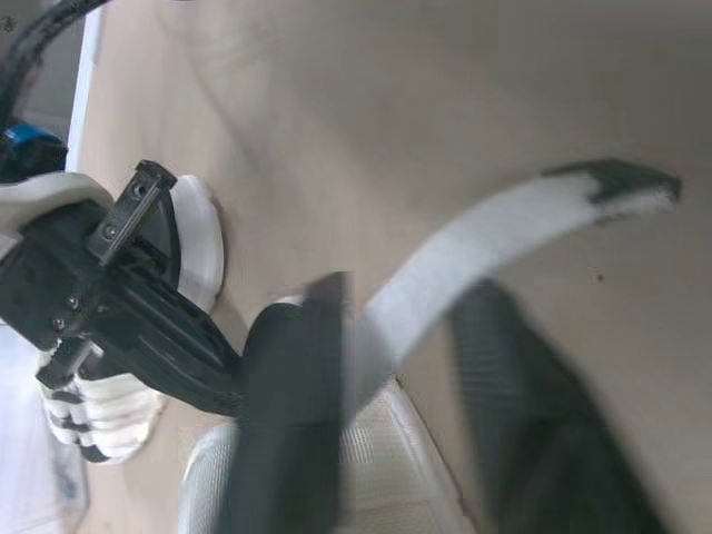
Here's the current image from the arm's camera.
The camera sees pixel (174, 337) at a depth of 18 cm.
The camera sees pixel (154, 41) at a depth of 34 cm.
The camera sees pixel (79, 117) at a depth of 60 cm.
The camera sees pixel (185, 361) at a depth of 17 cm.
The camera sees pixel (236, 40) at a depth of 24 cm.
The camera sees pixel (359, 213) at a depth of 16 cm.
